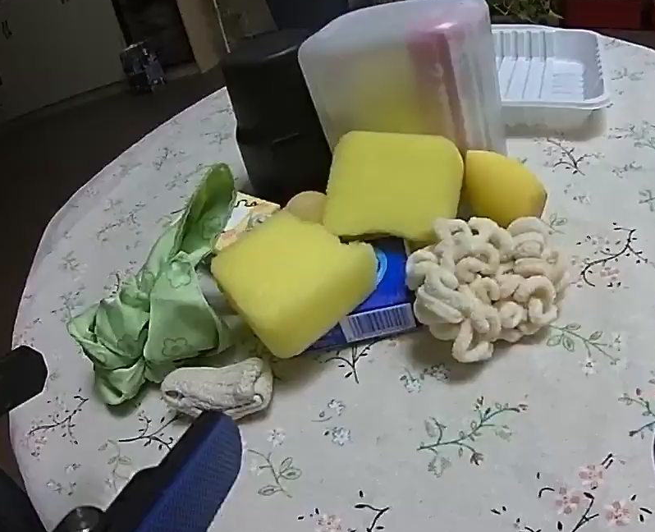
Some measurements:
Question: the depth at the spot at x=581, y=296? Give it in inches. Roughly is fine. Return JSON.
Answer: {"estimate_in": 9}

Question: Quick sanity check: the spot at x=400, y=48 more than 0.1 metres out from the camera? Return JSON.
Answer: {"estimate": true}

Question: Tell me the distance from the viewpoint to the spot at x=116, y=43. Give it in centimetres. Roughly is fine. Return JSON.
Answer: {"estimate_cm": 260}

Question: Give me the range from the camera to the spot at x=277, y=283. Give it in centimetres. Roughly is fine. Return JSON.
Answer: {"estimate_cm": 23}

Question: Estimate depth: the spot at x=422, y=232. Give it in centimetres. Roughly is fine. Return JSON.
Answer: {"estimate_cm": 24}

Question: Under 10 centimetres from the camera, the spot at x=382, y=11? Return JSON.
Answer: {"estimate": false}

